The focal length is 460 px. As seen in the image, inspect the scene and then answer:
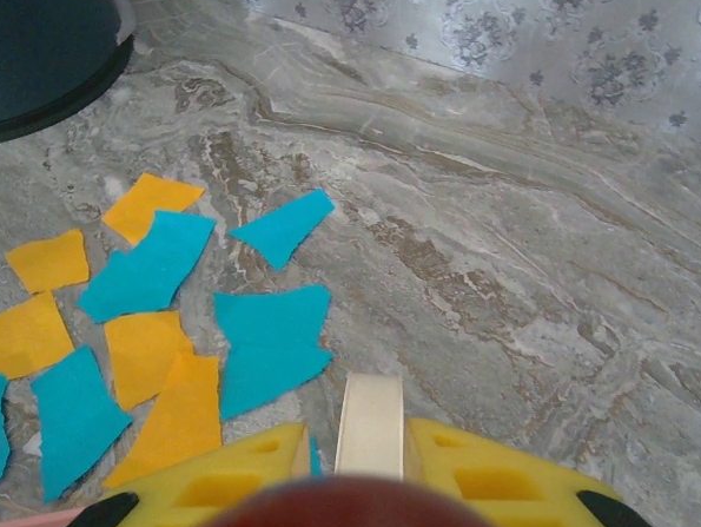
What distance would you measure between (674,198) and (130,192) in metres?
0.405

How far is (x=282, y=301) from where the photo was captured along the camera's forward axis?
0.289 meters

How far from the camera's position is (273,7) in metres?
0.459

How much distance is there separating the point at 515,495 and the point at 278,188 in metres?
0.298

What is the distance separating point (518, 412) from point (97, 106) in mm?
400

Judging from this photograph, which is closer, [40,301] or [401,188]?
[40,301]

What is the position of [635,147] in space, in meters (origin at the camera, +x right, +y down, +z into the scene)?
(0.232, -0.094, 0.372)

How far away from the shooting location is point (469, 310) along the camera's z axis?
0.949ft

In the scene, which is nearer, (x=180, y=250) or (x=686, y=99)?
(x=180, y=250)

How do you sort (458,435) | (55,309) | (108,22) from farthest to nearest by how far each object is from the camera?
(108,22) > (55,309) > (458,435)

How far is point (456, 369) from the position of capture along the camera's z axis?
26.8 cm

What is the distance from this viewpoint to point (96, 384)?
25.8cm

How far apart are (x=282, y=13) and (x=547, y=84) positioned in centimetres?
26.5

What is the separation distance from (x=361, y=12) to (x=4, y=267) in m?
0.355

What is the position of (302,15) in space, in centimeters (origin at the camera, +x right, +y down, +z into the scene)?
(-4.8, -24.4, 45.3)

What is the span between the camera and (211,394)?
25.6cm

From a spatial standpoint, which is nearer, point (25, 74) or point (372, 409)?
point (372, 409)

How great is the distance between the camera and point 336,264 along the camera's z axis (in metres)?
0.306

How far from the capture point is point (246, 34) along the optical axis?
45.0cm

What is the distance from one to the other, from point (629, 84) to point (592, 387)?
0.254 meters

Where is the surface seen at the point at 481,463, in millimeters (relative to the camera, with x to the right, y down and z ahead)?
(20, 31, 71)

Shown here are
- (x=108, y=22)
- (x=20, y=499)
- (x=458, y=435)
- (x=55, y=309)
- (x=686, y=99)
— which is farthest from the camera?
(x=108, y=22)

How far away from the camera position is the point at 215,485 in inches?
2.86
